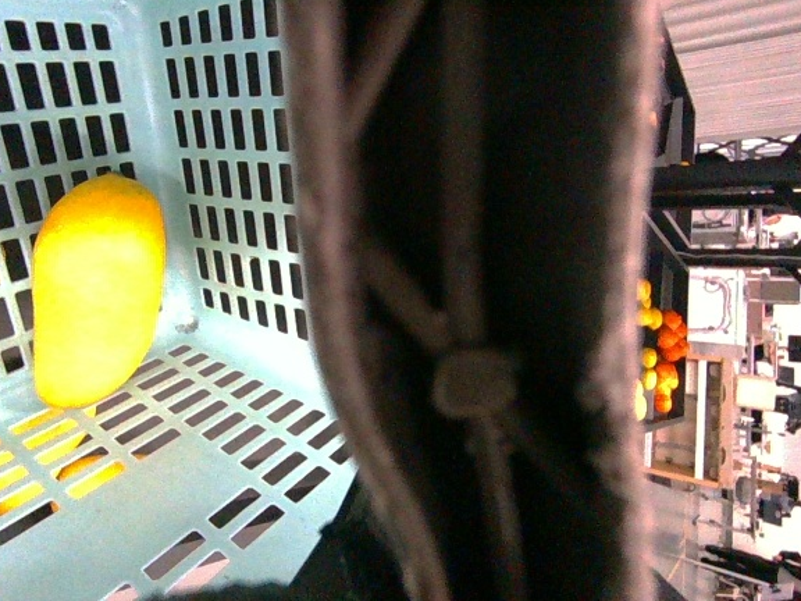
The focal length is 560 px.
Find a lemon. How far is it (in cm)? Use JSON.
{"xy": [98, 266], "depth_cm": 24.9}
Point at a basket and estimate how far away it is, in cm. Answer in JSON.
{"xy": [100, 52], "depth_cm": 28.2}
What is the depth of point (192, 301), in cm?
34.1
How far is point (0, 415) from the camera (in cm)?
27.8
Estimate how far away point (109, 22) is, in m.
0.282
